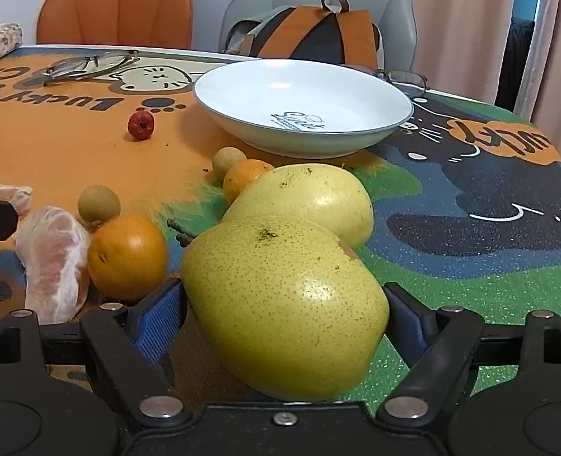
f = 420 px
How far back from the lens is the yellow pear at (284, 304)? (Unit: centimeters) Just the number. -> 10.7
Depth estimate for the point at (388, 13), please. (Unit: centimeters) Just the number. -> 80.9
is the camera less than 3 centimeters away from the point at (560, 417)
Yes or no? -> no
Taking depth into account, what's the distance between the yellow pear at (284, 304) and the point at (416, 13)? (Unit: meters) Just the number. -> 1.589
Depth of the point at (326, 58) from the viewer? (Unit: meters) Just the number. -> 0.779
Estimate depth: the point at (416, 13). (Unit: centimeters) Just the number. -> 136.8
